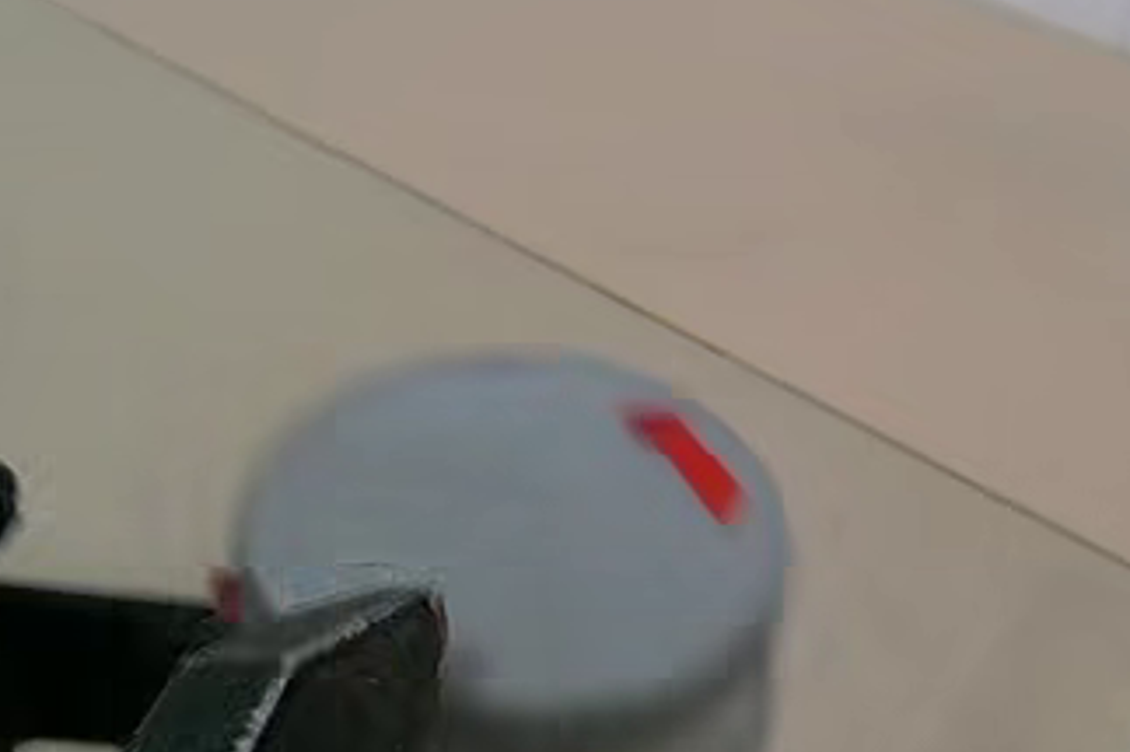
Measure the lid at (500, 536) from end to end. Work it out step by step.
Physical size ≈ 4.8 cm
Opposite edges: (239, 536), (785, 536)
Size in pixels = 785 − 239 = 546 px
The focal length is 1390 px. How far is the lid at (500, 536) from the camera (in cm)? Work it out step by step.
Depth = focal length × physical size ÷ size in pixels = 1390 × 4.8 ÷ 546 = 12.2 cm
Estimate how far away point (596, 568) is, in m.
0.12
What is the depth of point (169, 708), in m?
0.07
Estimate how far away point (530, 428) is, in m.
0.13
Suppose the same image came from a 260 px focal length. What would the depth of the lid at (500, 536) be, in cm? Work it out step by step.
Depth = focal length × physical size ÷ size in pixels = 260 × 4.8 ÷ 546 = 2.3 cm
